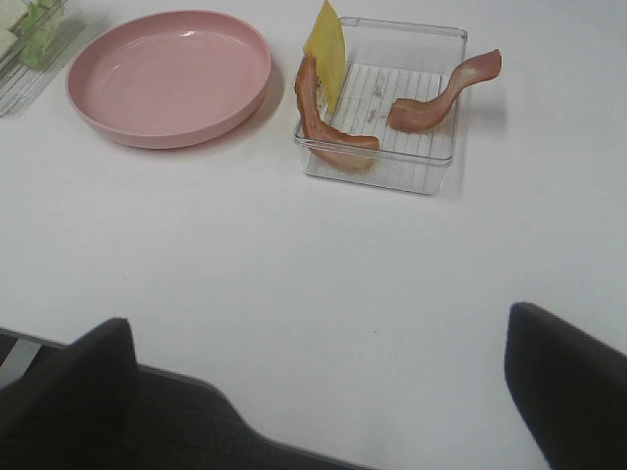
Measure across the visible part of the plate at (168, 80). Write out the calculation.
True size ≈ 19.4 cm
Opposite edges: (70, 100), (270, 60)
Size in the image = √((270 − 70)² + (100 − 60)²) = 204 px
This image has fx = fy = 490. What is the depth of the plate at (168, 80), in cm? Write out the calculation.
Depth = focal length × true size ÷ size in the image = 490 × 19.4 ÷ 204 = 46.6 cm
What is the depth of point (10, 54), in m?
0.549
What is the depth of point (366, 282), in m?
0.371
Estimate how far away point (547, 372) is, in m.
0.102
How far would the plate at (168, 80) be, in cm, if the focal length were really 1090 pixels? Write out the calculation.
Depth = focal length × true size ÷ size in the image = 1090 × 19.4 ÷ 204 = 103.7 cm
